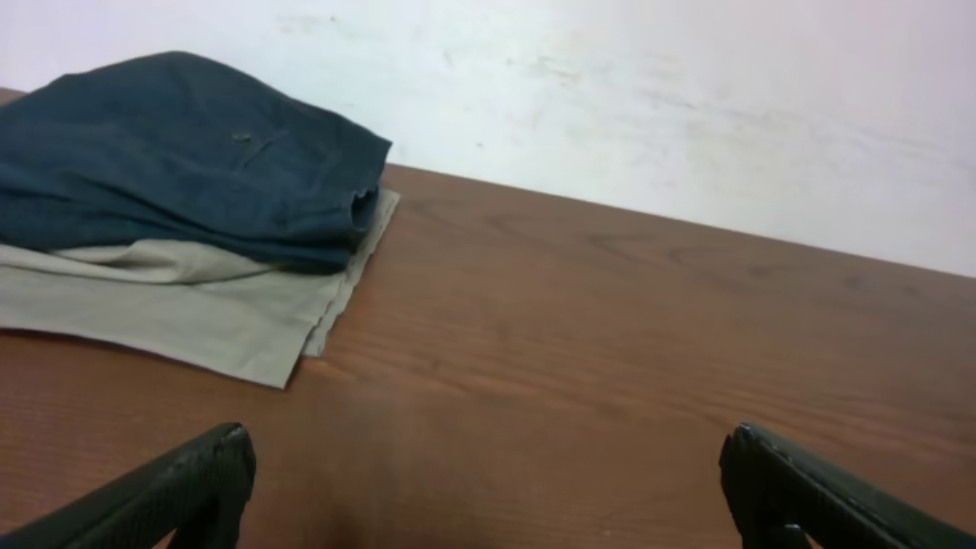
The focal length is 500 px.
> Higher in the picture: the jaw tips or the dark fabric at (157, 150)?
The dark fabric at (157, 150).
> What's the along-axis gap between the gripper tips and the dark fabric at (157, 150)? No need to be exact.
26 cm.
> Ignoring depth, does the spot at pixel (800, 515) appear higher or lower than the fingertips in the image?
Lower.
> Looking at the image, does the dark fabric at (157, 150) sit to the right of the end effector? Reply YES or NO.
NO.
